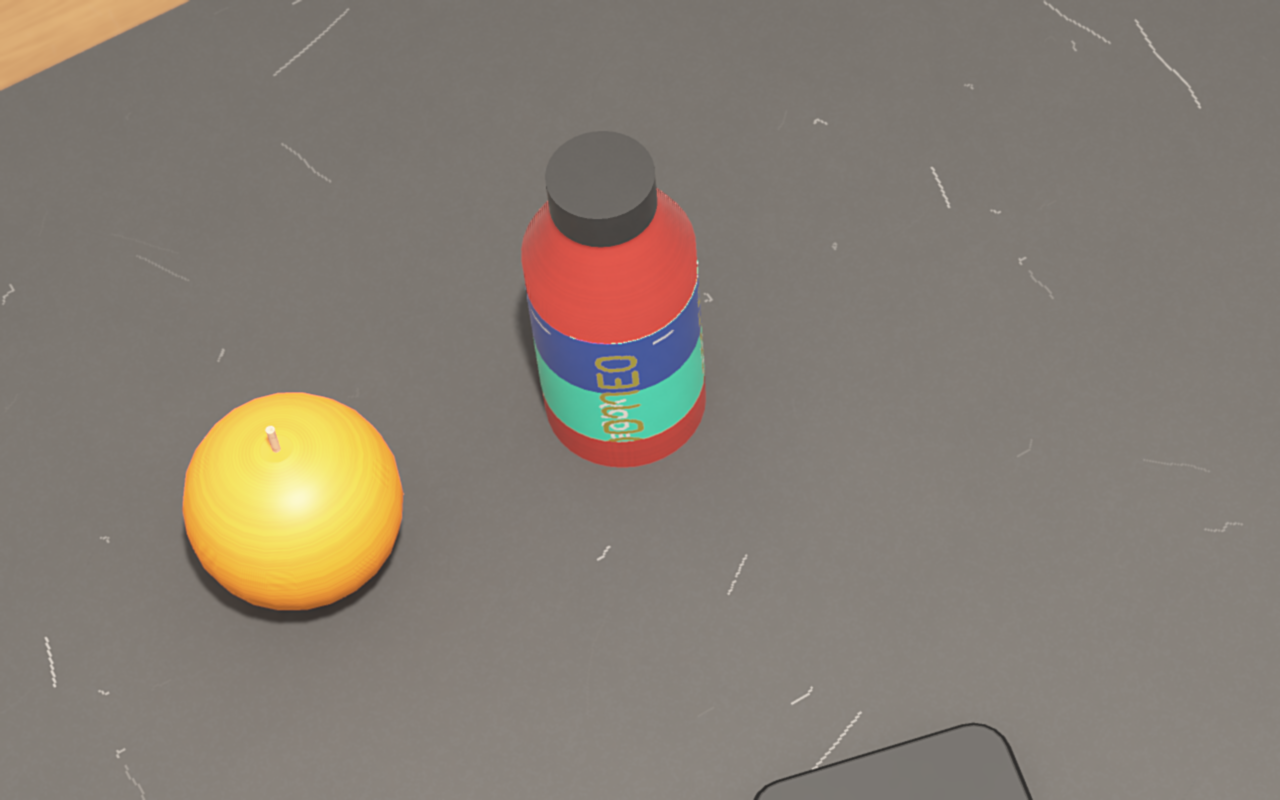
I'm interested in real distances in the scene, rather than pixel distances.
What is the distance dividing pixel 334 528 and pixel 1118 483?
23.3cm

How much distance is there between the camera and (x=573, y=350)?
767mm

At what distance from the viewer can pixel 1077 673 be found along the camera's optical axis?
0.770 m

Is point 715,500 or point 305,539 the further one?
point 715,500

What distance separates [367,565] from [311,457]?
3.7 cm

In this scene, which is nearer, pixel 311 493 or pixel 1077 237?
pixel 311 493

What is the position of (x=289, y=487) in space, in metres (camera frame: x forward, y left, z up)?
(0.752, 0.097, -0.024)

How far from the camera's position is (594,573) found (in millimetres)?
797

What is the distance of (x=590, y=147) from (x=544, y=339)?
0.064m

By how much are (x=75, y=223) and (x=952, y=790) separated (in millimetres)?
343

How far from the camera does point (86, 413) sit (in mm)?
838

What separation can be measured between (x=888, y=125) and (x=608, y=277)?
0.173 metres

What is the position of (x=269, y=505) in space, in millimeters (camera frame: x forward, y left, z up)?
(752, 103, -29)

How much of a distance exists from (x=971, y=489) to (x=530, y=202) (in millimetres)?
175

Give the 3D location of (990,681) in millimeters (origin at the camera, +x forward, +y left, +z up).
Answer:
(771, -100, -80)

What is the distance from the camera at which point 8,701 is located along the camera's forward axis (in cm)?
78.5

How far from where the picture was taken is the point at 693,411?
812 millimetres

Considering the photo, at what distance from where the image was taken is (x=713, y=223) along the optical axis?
0.863m

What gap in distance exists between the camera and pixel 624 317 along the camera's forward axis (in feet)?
2.460

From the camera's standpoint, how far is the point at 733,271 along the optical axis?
85.3cm

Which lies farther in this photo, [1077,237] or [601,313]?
[1077,237]
